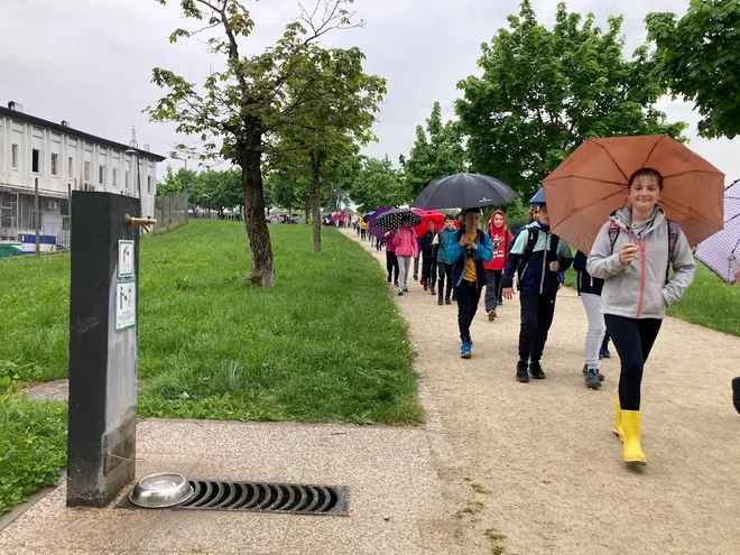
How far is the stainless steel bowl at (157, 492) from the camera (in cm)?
343.8
